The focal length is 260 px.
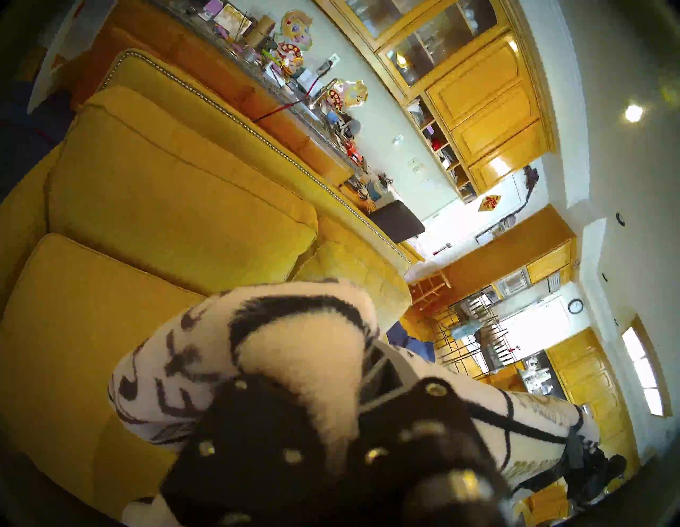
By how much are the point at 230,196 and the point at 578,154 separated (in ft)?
9.971

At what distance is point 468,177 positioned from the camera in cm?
235.5

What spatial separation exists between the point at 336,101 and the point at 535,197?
289.4 cm

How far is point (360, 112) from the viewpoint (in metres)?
2.034

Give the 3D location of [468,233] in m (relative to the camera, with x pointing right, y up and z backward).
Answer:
(1.815, 0.430, -3.518)

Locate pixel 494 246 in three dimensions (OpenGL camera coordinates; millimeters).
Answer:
(2283, 271, -3638)

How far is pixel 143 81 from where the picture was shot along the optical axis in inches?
19.70

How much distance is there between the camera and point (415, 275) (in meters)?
4.088

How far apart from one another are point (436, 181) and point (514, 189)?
1134mm

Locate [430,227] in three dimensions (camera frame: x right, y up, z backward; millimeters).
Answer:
(1183, 475, -3289)

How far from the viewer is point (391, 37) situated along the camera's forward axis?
138.9 centimetres

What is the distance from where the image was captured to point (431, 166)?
2.574 m

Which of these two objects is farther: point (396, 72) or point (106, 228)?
point (396, 72)

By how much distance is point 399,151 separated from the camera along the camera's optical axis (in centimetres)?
236.9

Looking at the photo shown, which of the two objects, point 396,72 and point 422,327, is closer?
point 396,72

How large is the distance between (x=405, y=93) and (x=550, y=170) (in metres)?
2.089

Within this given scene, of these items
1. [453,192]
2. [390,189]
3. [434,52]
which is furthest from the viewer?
[453,192]

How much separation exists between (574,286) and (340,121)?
4.797 m

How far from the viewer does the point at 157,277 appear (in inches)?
21.89

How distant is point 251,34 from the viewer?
4.322ft

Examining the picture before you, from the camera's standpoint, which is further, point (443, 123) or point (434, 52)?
point (443, 123)

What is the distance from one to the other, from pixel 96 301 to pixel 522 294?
4968mm

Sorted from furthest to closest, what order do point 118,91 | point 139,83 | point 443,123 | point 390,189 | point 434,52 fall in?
point 390,189 → point 443,123 → point 434,52 → point 139,83 → point 118,91
